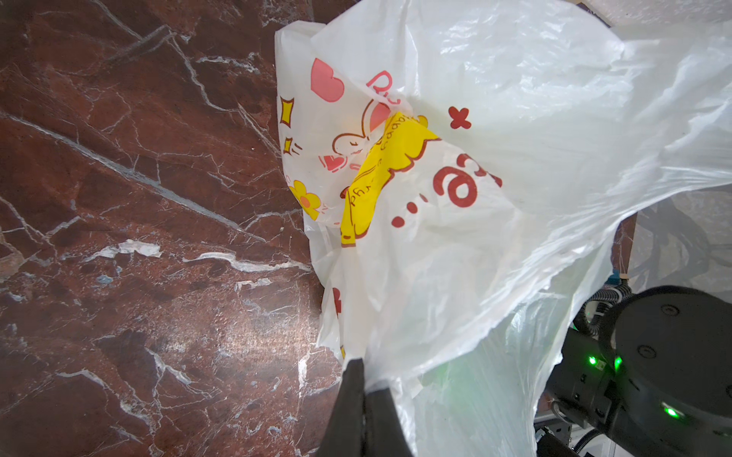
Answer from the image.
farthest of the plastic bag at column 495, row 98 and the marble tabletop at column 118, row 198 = marble tabletop
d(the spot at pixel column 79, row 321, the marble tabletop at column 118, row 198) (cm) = 10.7
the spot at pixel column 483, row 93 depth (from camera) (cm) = 13.8
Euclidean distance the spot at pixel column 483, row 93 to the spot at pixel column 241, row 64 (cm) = 23.9
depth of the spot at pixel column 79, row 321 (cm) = 22.7
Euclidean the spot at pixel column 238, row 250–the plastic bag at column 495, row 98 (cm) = 25.8
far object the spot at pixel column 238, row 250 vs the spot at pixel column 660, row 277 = spot at pixel column 660, row 277
